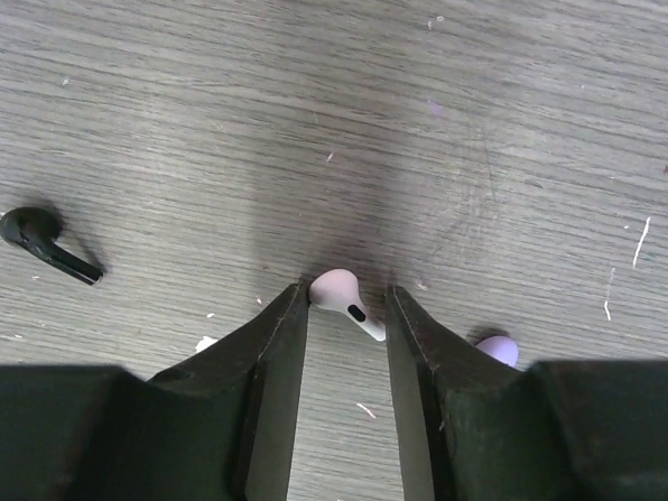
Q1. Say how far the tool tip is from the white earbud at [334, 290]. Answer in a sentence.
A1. The white earbud at [334, 290] is located 0.5 centimeters from the end effector's fingertips.

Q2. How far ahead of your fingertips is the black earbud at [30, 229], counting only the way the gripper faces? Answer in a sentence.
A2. The remaining forward travel before the fingers are even with the black earbud at [30, 229] is 0.7 centimeters.

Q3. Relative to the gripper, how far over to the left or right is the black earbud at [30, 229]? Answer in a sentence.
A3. The off-center distance of the black earbud at [30, 229] from the gripper centerline is 9.7 centimeters left.

